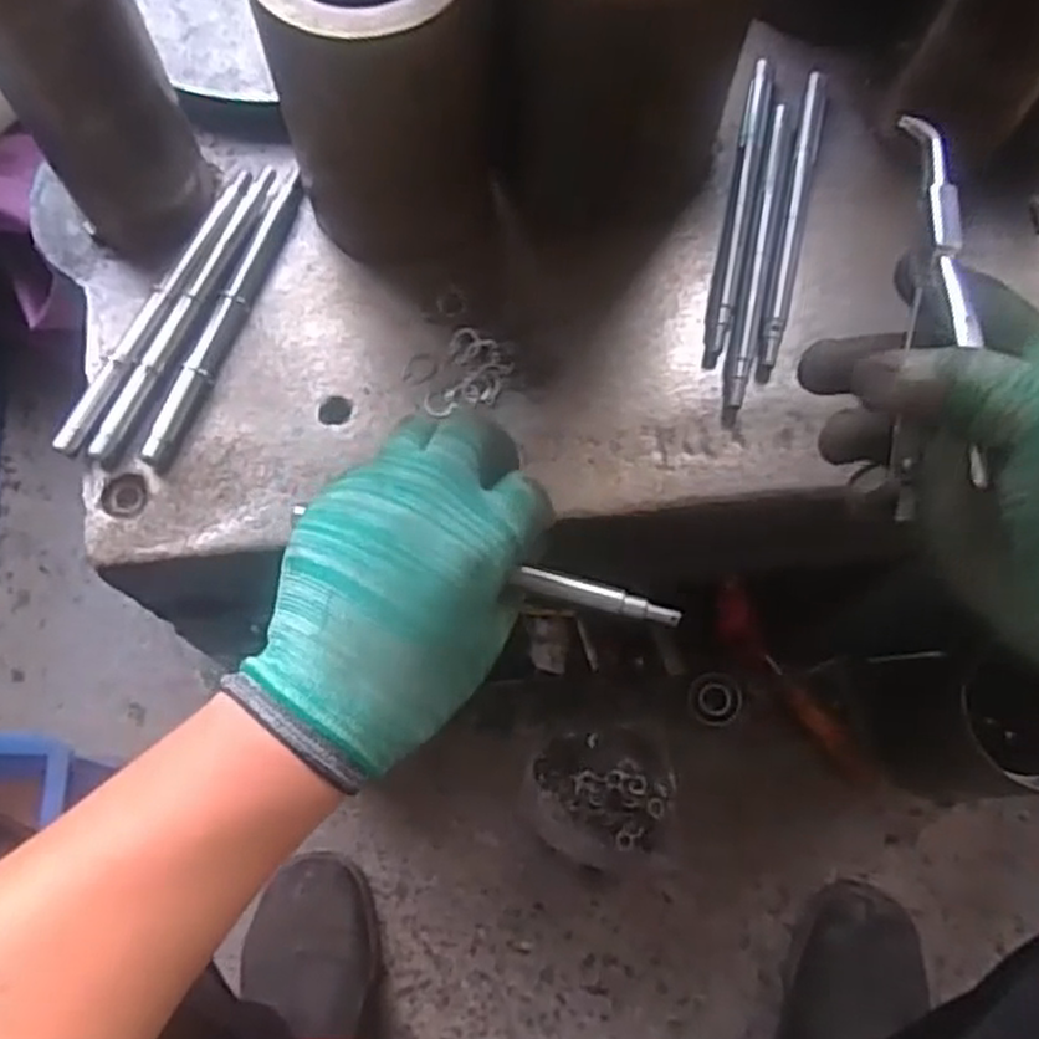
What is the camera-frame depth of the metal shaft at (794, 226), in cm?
45.1
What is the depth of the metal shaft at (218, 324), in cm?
43.8
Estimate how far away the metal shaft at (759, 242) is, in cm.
44.6
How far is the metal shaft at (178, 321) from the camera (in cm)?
43.7
